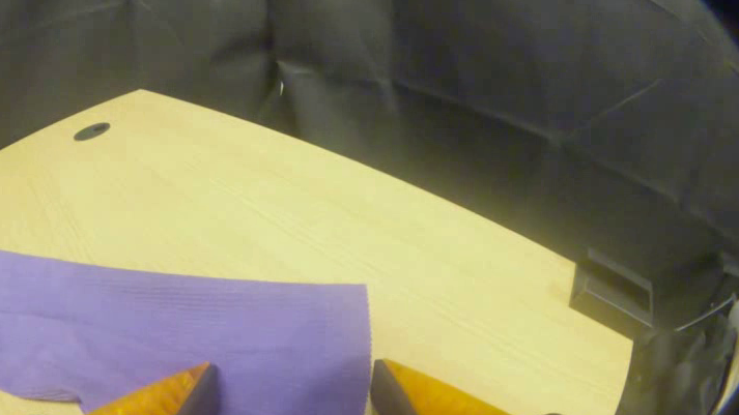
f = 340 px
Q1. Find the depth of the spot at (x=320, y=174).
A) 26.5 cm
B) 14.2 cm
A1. A

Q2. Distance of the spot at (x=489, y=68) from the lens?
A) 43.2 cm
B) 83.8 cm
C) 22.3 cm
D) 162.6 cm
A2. A

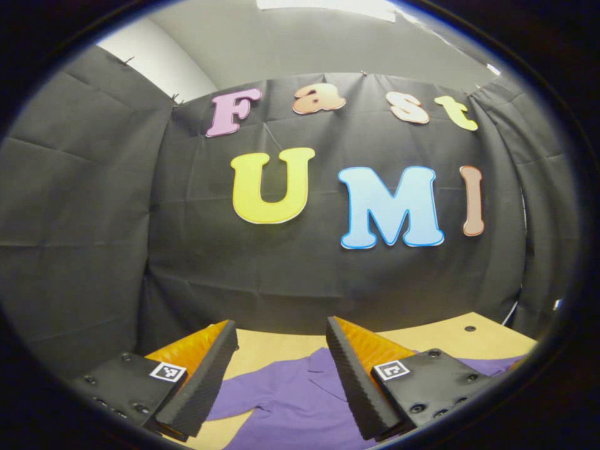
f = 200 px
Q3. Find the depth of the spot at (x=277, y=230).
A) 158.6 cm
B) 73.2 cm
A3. B

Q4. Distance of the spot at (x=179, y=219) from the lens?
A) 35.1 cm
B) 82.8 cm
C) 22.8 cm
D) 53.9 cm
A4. B

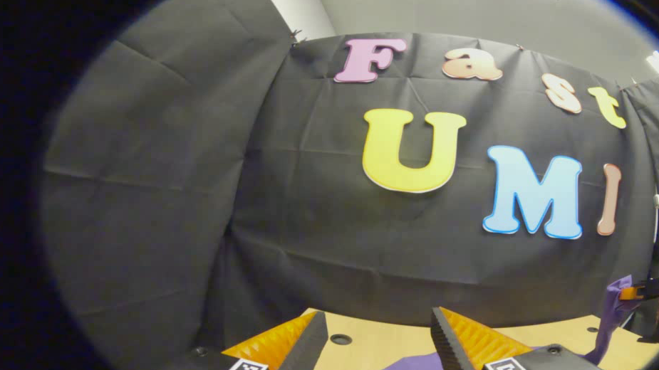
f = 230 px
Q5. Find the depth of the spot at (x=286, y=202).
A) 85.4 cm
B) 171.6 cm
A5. A

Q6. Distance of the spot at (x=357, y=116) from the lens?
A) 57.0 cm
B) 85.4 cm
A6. B

